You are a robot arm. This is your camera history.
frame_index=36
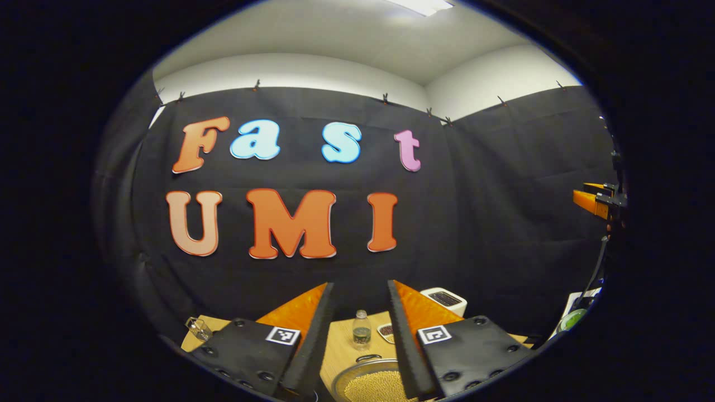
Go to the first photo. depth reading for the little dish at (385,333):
490 mm
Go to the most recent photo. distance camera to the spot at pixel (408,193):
720 mm
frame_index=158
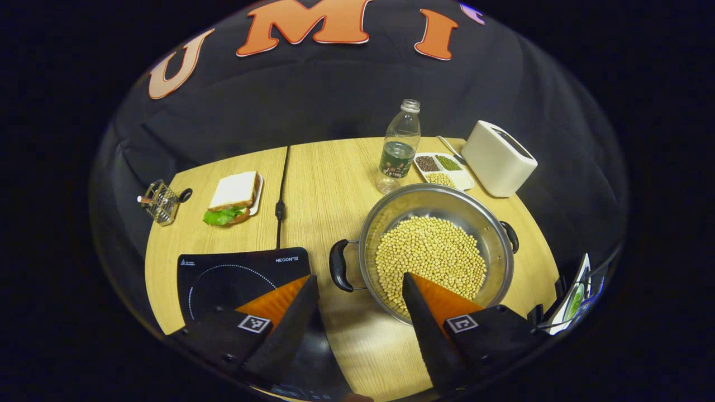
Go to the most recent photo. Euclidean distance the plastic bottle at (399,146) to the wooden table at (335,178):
182 mm
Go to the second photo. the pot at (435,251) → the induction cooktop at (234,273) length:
341 mm
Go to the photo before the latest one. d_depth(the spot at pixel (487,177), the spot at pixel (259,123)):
162 mm
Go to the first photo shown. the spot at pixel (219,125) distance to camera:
456 mm
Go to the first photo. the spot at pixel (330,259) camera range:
566 mm
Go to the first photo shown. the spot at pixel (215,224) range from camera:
434 mm
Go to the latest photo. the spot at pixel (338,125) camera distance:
527 mm
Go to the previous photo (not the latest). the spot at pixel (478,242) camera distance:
703 mm
